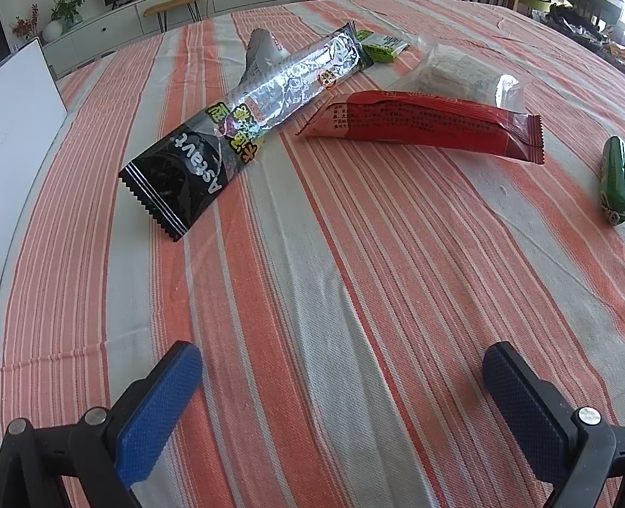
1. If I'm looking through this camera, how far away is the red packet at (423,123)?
Roughly 15.5 cm.
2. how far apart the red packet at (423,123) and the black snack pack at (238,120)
Roughly 9.7 cm.
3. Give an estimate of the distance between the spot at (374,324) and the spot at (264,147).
Roughly 12.3 cm.
